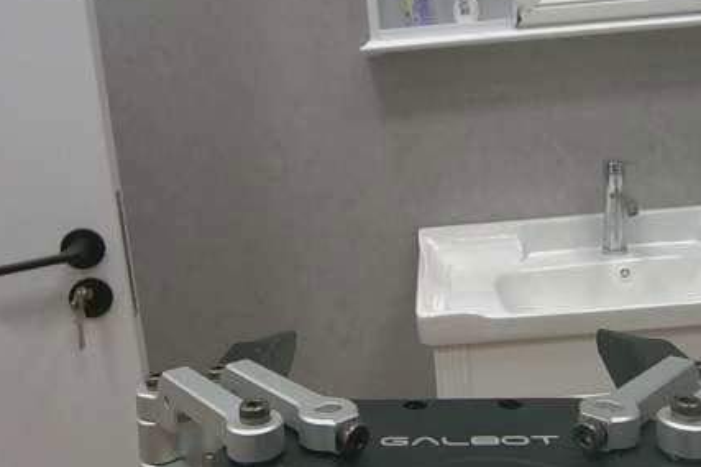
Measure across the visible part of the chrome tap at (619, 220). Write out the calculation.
Real size: about 18.7 cm
Opposite edges: (618, 254), (622, 162)
Apparent size = sqrt((622 - 618)^2 + (254 - 162)^2) = 92 px
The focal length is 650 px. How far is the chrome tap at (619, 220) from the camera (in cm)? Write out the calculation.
Depth = focal length * real size / apparent size = 650 * 18.7 / 92 = 132.1 cm
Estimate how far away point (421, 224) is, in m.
1.38
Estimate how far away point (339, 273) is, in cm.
139.7
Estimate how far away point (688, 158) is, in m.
1.34
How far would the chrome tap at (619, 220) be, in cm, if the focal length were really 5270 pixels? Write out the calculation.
Depth = focal length * real size / apparent size = 5270 * 18.7 / 92 = 1071.2 cm
